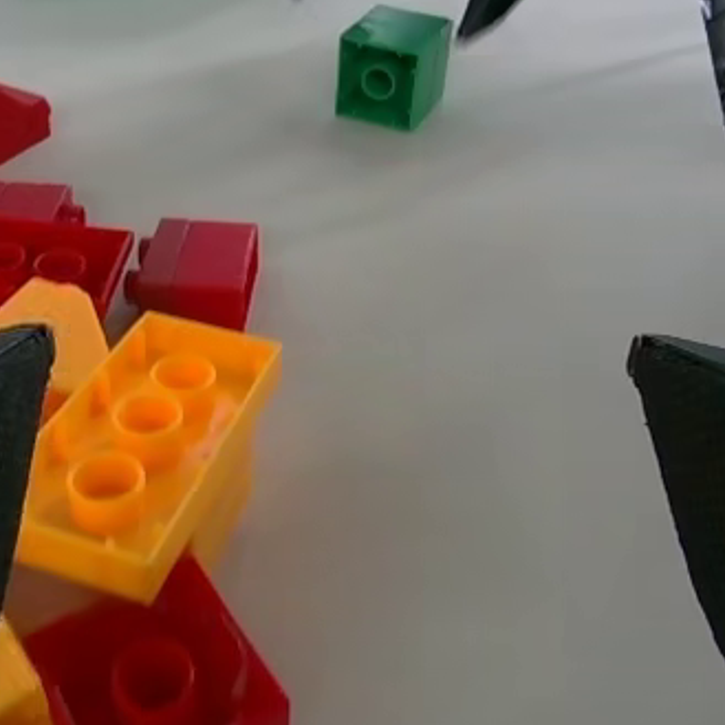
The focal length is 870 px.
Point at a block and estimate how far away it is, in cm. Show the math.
Location: (395, 65)
Opposite edges: (381, 127), (401, 10)
Apparent span = √((401 − 381)² + (127 − 10)²) = 119 px
Actual span ≈ 4.2 cm
Distance = focal length × actual span / apparent span = 870 × 4.2 / 119 = 30.7 cm
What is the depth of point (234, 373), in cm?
17.1
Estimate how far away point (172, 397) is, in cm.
15.4
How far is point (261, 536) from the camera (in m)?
0.17
